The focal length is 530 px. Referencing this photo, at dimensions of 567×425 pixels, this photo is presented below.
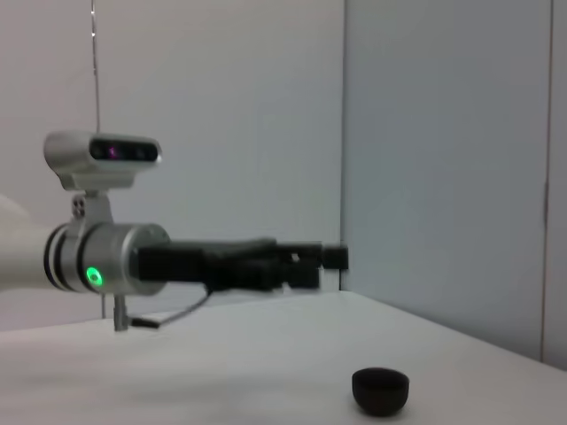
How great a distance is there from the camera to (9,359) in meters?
0.621

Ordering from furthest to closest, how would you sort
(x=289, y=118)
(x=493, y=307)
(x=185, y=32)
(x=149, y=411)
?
(x=289, y=118), (x=185, y=32), (x=493, y=307), (x=149, y=411)

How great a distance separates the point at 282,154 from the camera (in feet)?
2.919

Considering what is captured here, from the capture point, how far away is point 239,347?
65.6 centimetres

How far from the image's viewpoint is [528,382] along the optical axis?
1.798ft

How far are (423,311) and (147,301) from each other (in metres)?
0.414

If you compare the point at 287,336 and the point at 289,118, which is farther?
the point at 289,118

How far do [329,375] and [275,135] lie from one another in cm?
44.1

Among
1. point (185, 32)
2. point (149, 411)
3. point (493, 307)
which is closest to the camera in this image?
point (149, 411)

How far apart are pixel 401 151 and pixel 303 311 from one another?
0.286 meters

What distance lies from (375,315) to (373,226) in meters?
0.160

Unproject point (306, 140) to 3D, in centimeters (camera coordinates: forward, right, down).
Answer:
(90.8, 3.0, -12.5)

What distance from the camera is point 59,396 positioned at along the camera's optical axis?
520 millimetres

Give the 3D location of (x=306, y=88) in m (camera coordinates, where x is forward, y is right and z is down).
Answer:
(0.898, 0.029, -0.209)

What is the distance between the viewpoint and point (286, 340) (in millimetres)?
683

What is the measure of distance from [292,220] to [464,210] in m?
0.297

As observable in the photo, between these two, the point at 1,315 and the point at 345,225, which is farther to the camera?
the point at 345,225

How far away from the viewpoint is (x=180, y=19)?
2.597 feet

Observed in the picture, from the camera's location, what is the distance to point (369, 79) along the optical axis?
2.866 ft

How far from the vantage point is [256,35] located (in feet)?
2.784

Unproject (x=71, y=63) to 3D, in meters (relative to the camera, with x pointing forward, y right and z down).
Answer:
(0.731, -0.294, -0.204)

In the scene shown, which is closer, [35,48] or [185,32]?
[35,48]

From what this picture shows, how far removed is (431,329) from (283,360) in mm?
225
